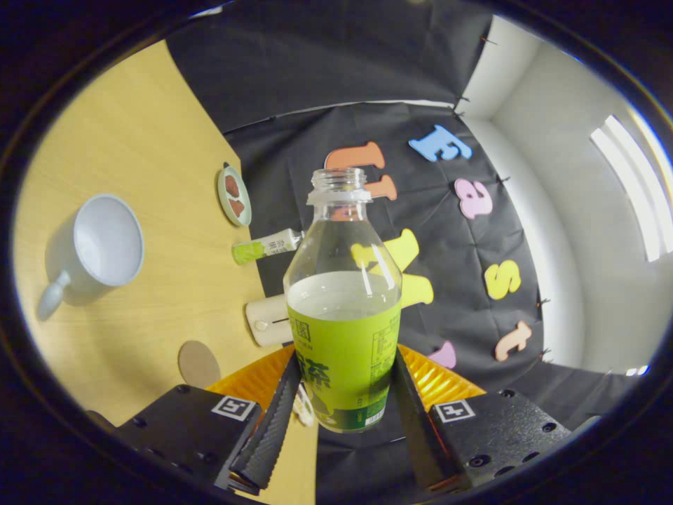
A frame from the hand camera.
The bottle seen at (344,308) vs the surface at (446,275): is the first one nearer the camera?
Yes.
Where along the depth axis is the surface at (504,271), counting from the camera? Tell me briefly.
It's 866 mm away.
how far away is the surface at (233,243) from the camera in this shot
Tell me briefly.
Somewhere near 661 mm.
